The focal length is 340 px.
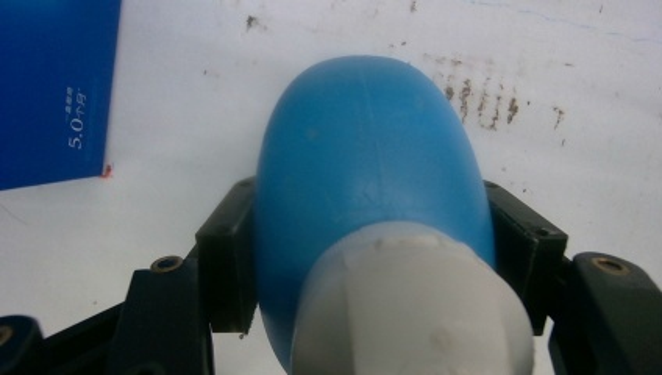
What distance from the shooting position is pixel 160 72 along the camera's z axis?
8.39 inches

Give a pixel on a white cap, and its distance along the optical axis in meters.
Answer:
(406,305), 0.051 meters

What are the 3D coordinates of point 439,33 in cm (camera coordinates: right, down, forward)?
(7.0, -9.9, 21.7)

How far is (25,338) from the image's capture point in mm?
56

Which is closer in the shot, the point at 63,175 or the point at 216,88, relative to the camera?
the point at 63,175

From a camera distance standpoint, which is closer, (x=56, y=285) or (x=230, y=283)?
(x=230, y=283)

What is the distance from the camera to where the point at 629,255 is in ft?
0.81

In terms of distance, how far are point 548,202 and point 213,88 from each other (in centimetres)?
24.1

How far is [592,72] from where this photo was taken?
225 millimetres

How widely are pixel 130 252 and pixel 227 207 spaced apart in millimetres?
184

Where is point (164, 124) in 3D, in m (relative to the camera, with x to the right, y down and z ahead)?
(-0.108, -0.041, 0.218)

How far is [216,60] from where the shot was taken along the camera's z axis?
0.700ft

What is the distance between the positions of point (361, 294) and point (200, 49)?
0.21m

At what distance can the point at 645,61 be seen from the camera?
226 millimetres

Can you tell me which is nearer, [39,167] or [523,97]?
[39,167]

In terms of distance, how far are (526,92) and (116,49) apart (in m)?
0.27

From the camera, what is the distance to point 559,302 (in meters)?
0.08

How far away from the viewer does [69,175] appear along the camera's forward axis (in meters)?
0.19
